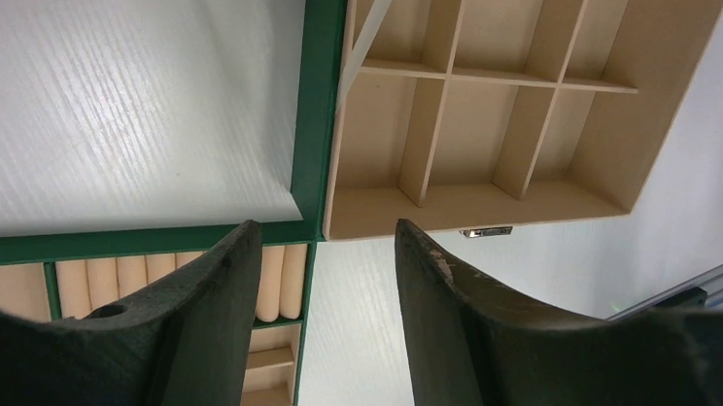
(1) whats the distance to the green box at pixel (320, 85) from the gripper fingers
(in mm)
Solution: around 83 mm
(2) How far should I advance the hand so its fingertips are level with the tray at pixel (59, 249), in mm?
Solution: around 32 mm
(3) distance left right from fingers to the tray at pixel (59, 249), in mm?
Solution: left: 145 mm
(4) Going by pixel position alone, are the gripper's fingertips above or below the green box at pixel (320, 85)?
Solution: below
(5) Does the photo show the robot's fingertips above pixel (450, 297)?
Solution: yes
